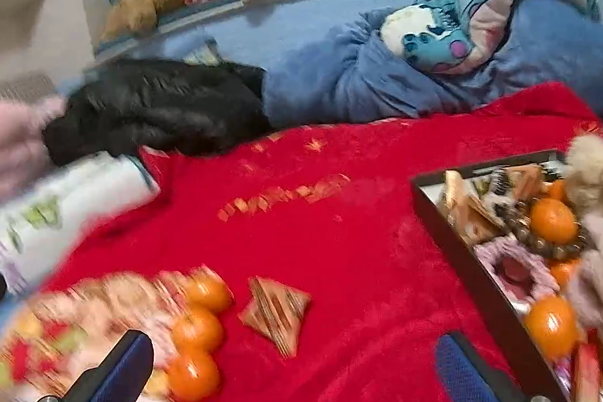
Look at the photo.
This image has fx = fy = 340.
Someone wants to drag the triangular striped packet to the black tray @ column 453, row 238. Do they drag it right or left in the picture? right
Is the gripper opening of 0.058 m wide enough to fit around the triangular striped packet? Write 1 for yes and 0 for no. 1
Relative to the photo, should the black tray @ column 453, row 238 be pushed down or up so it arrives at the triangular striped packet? down
